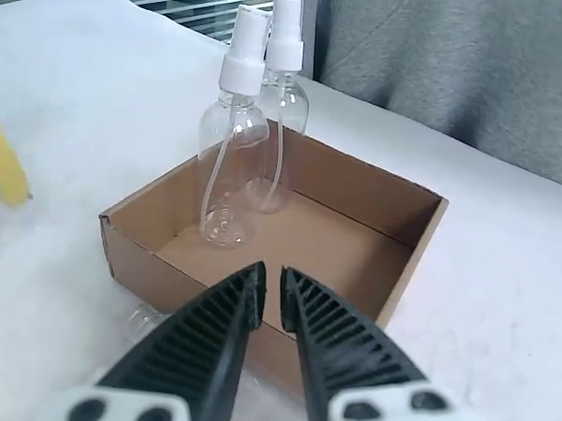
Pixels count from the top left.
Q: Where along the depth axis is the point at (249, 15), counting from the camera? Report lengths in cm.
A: That's 21.5 cm.
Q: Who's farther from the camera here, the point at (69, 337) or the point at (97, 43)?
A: The point at (97, 43) is deeper.
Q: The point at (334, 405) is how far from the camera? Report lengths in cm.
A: That's 7.6 cm.
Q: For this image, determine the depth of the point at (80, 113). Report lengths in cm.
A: The camera is 39.8 cm from the point at (80, 113).
